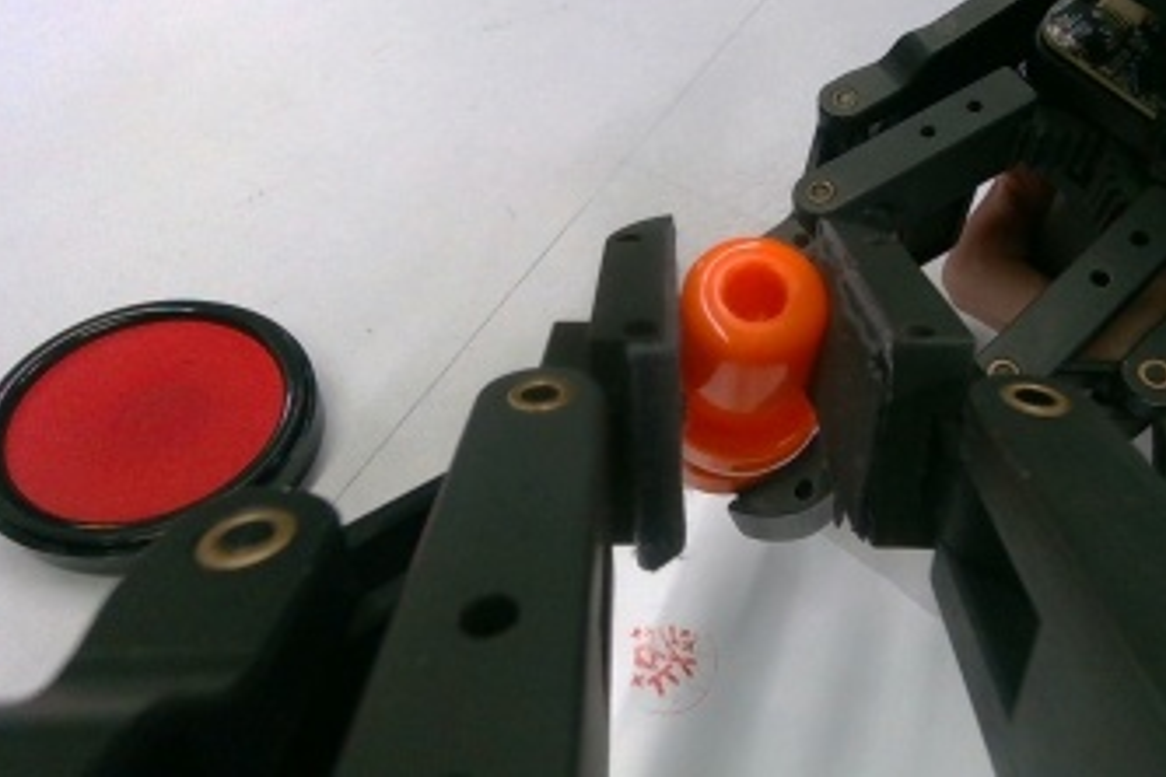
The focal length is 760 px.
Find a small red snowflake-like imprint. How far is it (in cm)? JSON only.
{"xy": [670, 645], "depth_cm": 17.5}
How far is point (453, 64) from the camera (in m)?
0.294
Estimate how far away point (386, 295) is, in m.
0.221
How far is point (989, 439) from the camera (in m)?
0.069
